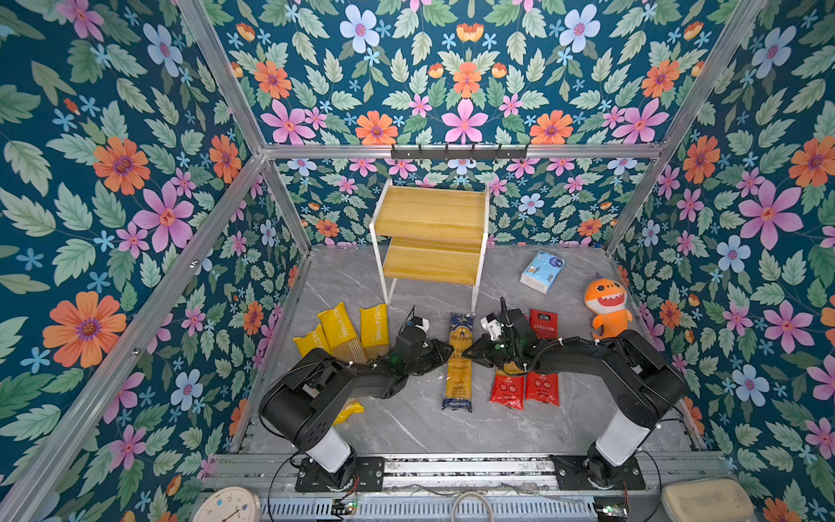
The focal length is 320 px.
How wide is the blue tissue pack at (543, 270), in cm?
10.8
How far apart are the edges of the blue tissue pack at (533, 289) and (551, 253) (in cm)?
14.9
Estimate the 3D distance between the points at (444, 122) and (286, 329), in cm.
80.5
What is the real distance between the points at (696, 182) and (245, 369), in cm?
135.3
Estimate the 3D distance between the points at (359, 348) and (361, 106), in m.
0.674
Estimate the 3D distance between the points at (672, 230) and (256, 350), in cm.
130.1
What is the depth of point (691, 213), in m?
0.871
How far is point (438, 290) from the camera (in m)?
1.105
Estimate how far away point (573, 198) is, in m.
1.102
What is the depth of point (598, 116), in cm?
88.4
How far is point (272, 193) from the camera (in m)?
1.050
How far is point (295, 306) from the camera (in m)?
1.090
